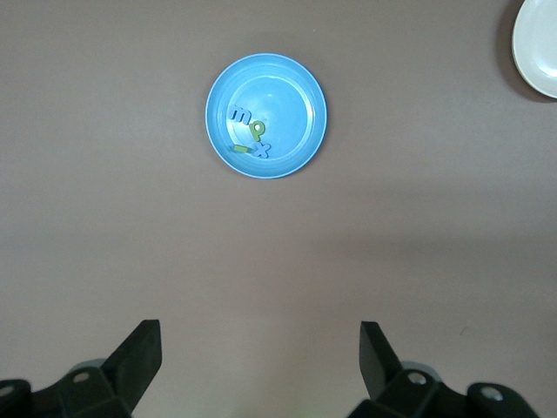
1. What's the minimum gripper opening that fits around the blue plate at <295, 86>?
The true width of the blue plate at <295, 86> is 199 millimeters.
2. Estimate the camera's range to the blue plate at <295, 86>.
The estimated depth of the blue plate at <295, 86> from the camera is 552 millimeters.
